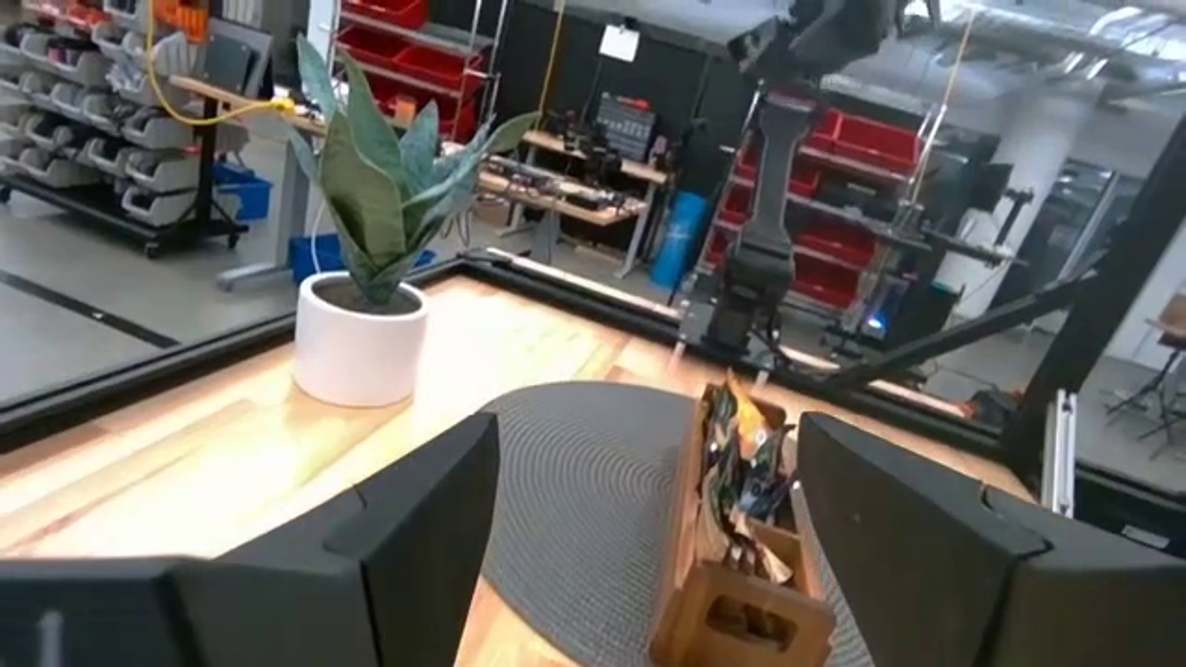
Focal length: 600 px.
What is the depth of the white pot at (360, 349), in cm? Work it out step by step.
Actual span ~ 8.8 cm
Edges: (298, 333), (421, 348)
Span in pixels = sqrt((421 - 298)**2 + (348 - 333)**2) = 124 px
Distance = focal length * actual span / span in pixels = 600 * 8.8 / 124 = 42.6 cm
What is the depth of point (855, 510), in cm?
8.6
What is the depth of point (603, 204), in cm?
211.5
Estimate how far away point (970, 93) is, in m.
4.076
